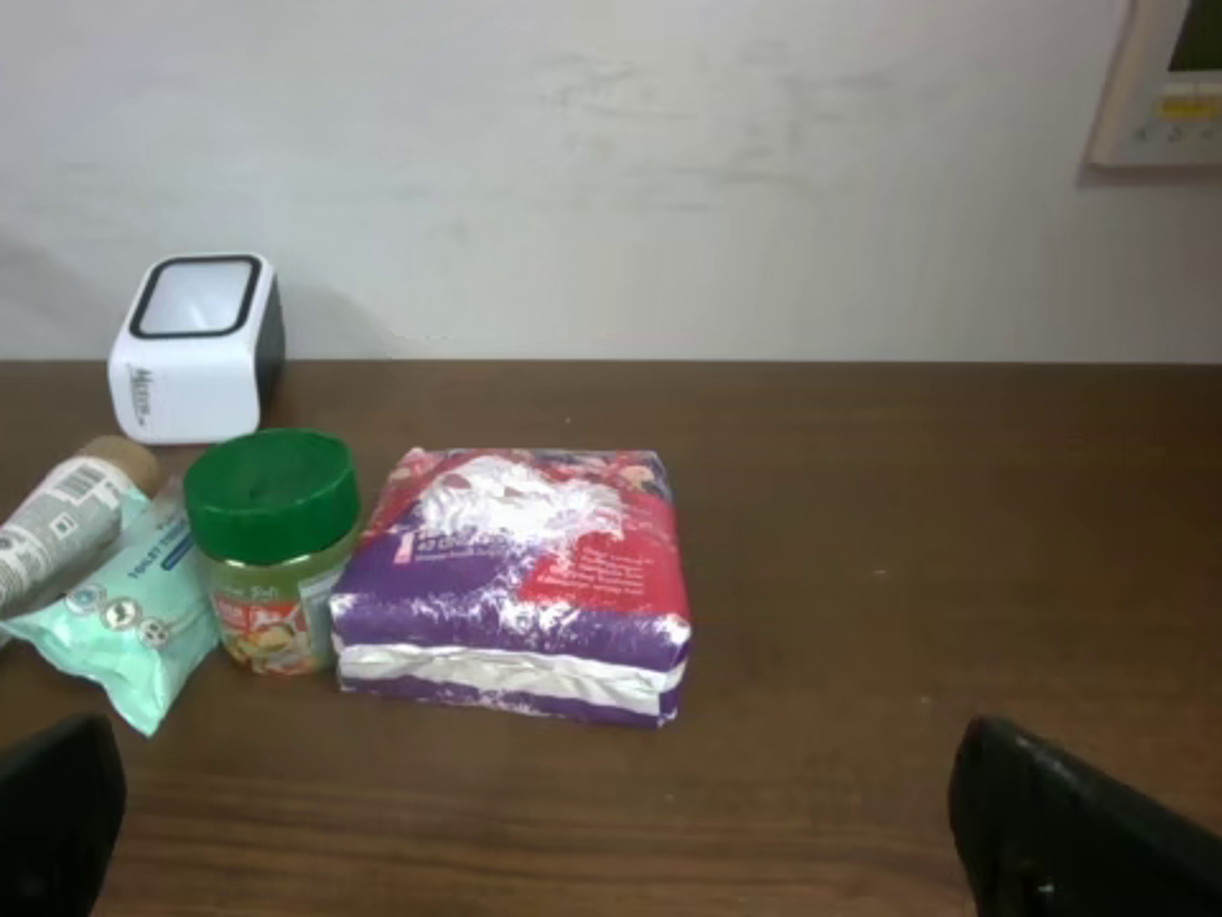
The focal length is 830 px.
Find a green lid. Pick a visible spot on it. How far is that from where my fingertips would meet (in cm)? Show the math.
Where the fingertips would meet: pixel (525, 759), depth ≈ 9.5 cm
Green lid: pixel (271, 492), depth ≈ 31.0 cm
Forward = object depth - fingertip depth = 31.0 - 9.5 = 21.5 cm
Right of the fingertips ≈ -9.6 cm
Down from the fingertips ≈ -2.1 cm
Straight-line distance = sqrt(forward^2 + right^2 + down^2) = sqrt(21.5^2 + (-9.6)^2 + (-2.1)^2) = 23.6 cm
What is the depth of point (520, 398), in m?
0.58
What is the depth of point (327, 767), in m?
0.30
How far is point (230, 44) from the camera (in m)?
0.54
